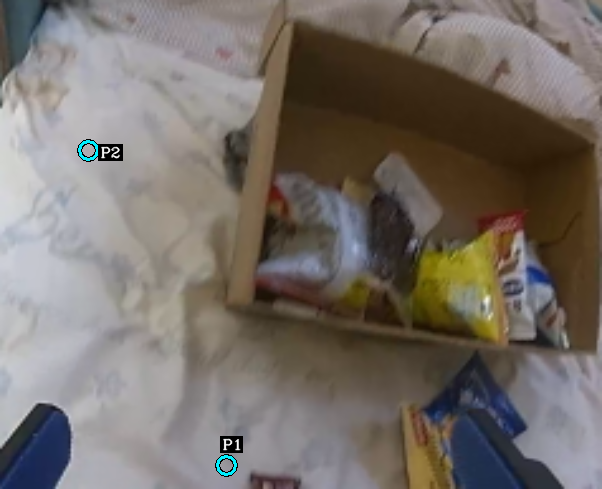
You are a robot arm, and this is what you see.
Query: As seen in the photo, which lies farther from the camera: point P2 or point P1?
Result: Point P2
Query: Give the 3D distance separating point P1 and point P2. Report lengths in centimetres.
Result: 29.1 cm
